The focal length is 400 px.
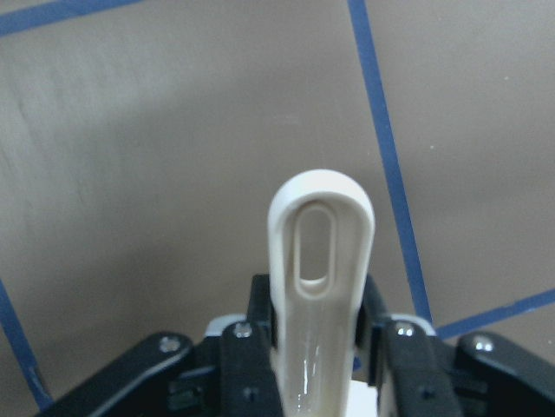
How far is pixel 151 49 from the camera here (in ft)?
0.722

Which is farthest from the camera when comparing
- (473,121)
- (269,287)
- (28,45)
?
(473,121)

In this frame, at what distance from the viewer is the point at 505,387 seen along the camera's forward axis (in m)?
0.098

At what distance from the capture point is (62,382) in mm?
235

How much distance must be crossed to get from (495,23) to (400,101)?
79 millimetres

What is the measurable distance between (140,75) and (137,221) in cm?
8.2

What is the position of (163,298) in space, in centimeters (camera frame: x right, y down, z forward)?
(-7.0, 5.4, 23.7)

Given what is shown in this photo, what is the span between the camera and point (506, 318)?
26.8 centimetres

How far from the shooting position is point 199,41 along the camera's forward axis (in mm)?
222

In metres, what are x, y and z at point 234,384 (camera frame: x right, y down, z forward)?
(-0.010, 0.038, 0.087)

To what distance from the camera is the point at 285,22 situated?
227mm

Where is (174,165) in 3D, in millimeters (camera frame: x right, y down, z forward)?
(-61, -24, 229)

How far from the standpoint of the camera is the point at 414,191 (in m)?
0.248

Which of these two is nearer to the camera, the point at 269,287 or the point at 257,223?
the point at 269,287

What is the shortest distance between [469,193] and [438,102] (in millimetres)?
60

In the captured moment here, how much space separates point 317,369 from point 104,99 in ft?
0.588

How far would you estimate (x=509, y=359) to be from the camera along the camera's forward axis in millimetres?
100

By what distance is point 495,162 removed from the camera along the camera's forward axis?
0.252 m

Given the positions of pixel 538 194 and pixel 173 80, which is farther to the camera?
pixel 538 194

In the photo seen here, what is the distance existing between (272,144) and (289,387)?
0.130m

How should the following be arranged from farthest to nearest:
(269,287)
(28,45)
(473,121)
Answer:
1. (473,121)
2. (28,45)
3. (269,287)

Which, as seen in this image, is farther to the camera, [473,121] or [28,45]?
[473,121]

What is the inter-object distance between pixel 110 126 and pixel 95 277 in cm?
8.7
